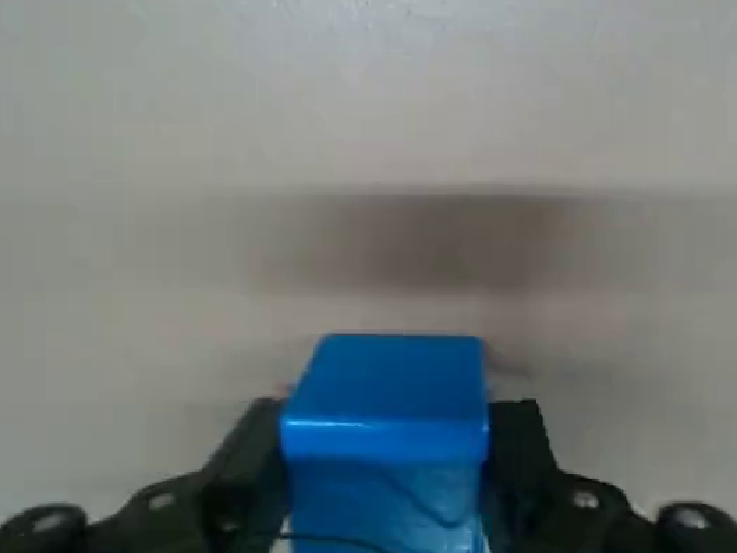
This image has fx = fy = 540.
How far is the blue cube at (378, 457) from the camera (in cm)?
12.1
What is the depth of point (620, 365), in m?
0.169
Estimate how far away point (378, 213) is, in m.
0.158
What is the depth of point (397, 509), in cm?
12.4
